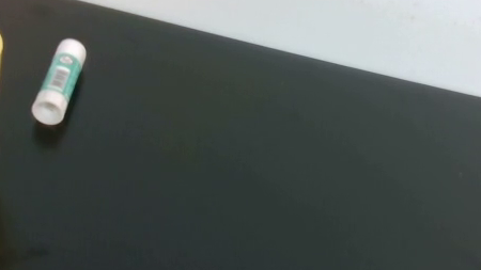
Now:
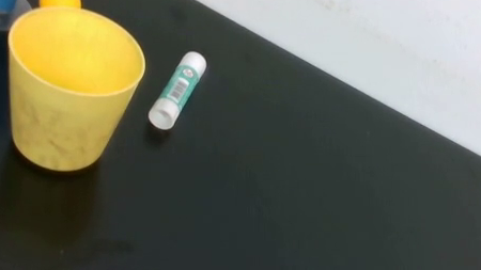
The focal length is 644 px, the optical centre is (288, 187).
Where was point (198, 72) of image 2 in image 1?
[78, 58]
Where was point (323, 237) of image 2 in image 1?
[264, 190]
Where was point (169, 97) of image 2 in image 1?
[51, 87]
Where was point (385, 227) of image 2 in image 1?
[327, 165]
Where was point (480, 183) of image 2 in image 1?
[411, 102]
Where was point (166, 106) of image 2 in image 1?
[49, 97]
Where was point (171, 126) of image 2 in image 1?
[61, 119]
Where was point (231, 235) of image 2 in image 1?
[161, 211]
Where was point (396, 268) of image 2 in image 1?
[350, 201]
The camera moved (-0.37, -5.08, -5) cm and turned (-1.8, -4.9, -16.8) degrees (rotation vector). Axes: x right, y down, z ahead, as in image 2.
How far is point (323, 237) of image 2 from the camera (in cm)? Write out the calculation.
Match in image 1: (264, 190)
Lens distortion: small
Corrected for the turn = (264, 190) rotated by (1.8, 4.9, 16.8) degrees = (321, 171)
Shift in y = 171 - 237 = -66 px
Pixels from centre = 171 - 187 = -16 px
Depth = (focal length * move down - pixels from centre * move ahead) / shift = (644 * (-5.08) - (-16) * (-5)) / (-66) = (-3271.52 - 80) / (-66) = -3351.52 / (-66) = 50.8 cm
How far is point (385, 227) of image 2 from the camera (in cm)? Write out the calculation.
Match in image 1: (327, 165)
Lens distortion: small
Corrected for the turn = (327, 165) rotated by (1.8, 4.9, 16.8) degrees = (390, 165)
Shift in y = 165 - 227 = -62 px
Pixels from centre = 165 - 187 = -22 px
Depth = (focal length * move down - pixels from centre * move ahead) / shift = (644 * (-5.08) - (-22) * (-5)) / (-62) = (-3271.52 - 110) / (-62) = -3381.52 / (-62) = 54.5 cm
